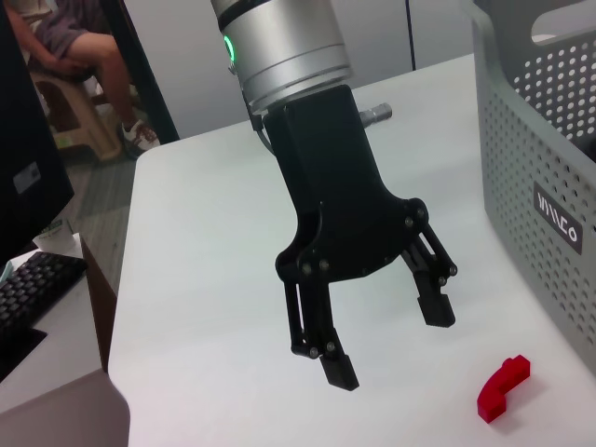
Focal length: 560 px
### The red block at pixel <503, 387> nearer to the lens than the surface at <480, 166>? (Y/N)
Y

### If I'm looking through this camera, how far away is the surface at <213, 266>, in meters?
I'd say 0.553 meters.

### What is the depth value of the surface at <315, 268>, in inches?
Its depth is about 10.8 inches.

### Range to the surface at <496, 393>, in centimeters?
The depth is 36.9 centimeters.

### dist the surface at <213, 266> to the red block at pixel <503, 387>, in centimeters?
Close to 29.0 centimeters.

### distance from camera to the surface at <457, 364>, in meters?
Estimated at 0.404 meters.

